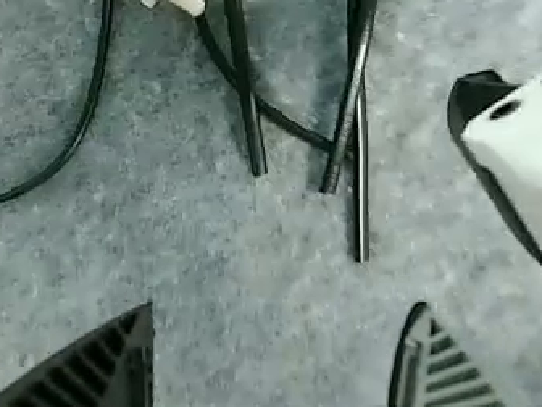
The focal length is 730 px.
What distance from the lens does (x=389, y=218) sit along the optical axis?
9.96 inches

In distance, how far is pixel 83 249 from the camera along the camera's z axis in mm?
246

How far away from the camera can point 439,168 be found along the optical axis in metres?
0.253

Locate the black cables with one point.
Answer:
[236, 33]

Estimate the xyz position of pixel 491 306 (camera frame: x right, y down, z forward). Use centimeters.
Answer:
(7.4, 3.5, 25.8)

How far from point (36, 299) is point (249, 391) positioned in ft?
0.267

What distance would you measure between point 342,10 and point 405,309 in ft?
0.335

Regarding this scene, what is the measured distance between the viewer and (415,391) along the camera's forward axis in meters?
0.103

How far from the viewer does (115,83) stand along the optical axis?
0.242 m

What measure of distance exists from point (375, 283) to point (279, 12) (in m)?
0.096

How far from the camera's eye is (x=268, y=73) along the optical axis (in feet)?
0.805

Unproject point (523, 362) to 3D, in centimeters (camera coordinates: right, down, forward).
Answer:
(8.5, 5.4, 26.0)

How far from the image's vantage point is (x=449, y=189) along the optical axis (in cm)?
25.3

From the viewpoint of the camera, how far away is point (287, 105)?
0.810 ft

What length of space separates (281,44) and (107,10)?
0.059m
